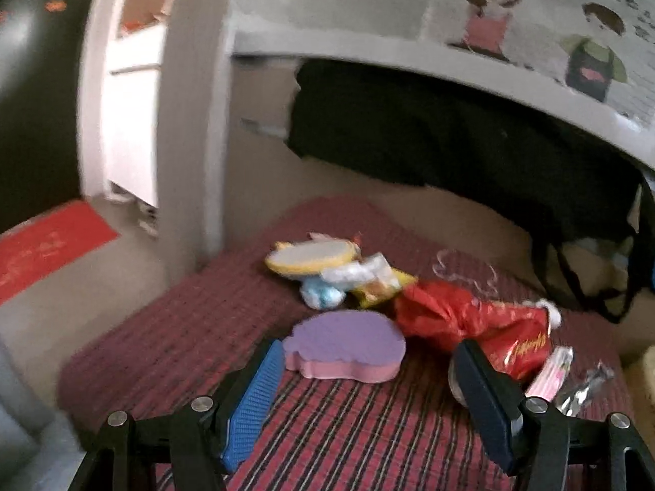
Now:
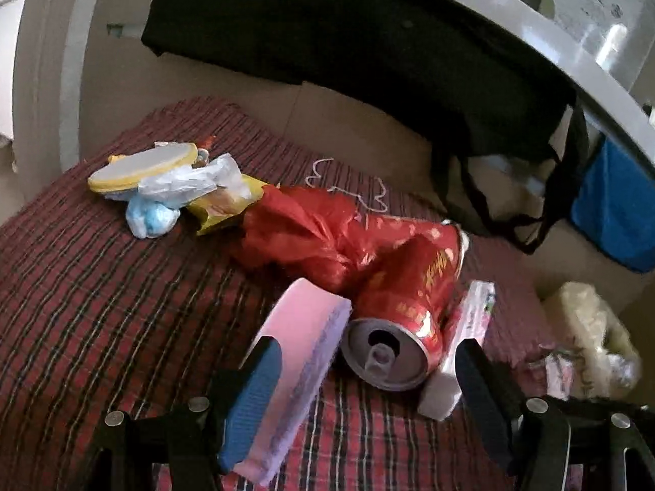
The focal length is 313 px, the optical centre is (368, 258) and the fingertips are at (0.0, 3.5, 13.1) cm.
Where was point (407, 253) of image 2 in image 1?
[508, 329]
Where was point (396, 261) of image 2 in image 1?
[500, 335]
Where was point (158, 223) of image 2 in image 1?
[330, 299]
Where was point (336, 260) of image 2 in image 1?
[458, 334]
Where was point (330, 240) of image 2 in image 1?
[453, 320]
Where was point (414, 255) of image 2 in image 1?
[513, 331]
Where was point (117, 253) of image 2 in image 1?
[297, 318]
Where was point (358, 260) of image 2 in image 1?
[473, 333]
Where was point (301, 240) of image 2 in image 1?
[433, 320]
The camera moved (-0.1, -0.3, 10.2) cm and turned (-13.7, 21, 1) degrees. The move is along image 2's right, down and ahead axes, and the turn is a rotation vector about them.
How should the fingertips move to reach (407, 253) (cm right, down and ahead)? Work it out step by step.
In image 1: (508, 329)
Lens distortion: too large to triangulate
Estimated depth: about 19.0 cm
Right of the camera = (x - centre x) * depth / focal length = (407 - 368) * 19.0 / 313 = 2.4 cm
Down from the camera = (y - centre y) * depth / focal length = (253 - 258) * 19.0 / 313 = -0.3 cm
From the fingertips = (right, down, depth) - fingertips = (2.4, -0.3, 19.0) - (0.0, 3.5, 13.1) = (2.4, -3.8, 5.9) cm
Between the fingers? no
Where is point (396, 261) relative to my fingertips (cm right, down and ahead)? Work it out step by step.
In image 1: (500, 335)
Lens distortion: too large to triangulate
Estimated depth: about 18.5 cm
Right of the camera = (x - centre x) * depth / focal length = (396 - 368) * 18.5 / 313 = 1.7 cm
Down from the camera = (y - centre y) * depth / focal length = (261 - 258) * 18.5 / 313 = 0.2 cm
From the fingertips = (right, down, depth) - fingertips = (1.7, 0.2, 18.5) - (0.0, 3.5, 13.1) = (1.7, -3.3, 5.4) cm
Between the fingers? no
